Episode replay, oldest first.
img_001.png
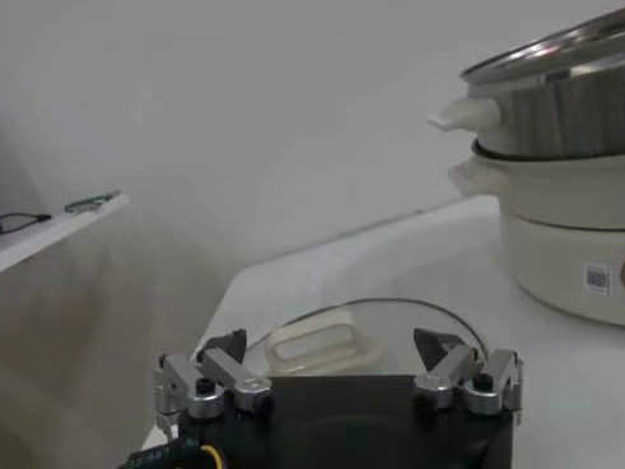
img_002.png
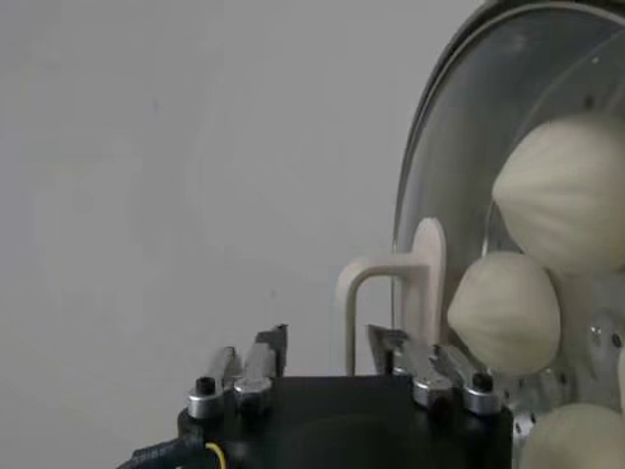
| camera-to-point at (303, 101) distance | 49 centimetres |
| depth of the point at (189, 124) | 49 centimetres |
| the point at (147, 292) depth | 52 centimetres |
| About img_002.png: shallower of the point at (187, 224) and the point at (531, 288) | The point at (531, 288) |
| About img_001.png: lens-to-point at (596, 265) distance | 31 centimetres |
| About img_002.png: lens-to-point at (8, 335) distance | 53 centimetres |
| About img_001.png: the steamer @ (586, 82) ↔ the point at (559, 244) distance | 13 centimetres |
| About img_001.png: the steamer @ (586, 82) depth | 27 centimetres |
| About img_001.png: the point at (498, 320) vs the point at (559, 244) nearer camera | The point at (559, 244) |
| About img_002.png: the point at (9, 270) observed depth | 52 centimetres |
